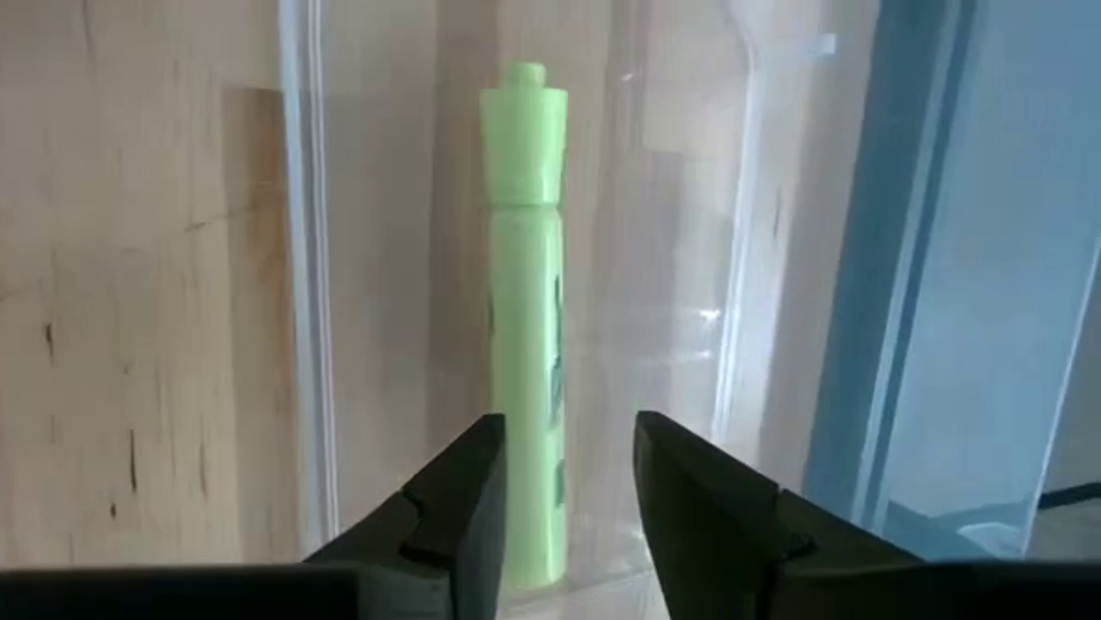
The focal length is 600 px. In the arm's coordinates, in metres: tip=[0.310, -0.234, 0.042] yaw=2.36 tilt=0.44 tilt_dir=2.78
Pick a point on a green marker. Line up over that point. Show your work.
Green marker: at (522, 108)
Where the gripper would land: (521, 398)
Error right in the picture ≈ 0.003 m
Error up in the picture ≈ 0.062 m
Picture right, in the arm's axes = (cos(yaw), sin(yaw)) = (cos(2.36), sin(2.36)) = (-0.710, 0.704)
Picture up, in the arm's axes = (-sin(yaw), cos(yaw)) = (-0.704, -0.710)
Move = error right × picture right + error up × picture up = 0.003 × (-0.710, 0.704) + 0.062 × (-0.704, -0.710) = (-0.046, -0.042) m
Target = tip + move = (0.310, -0.234) + (-0.046, -0.042) = (0.264, -0.276) m
Distance to move = √((-0.046)² + (-0.042)²) = 0.062 m
Lined up before moving (within 0.02 m)? 0.062 ≥ 0.02, so no
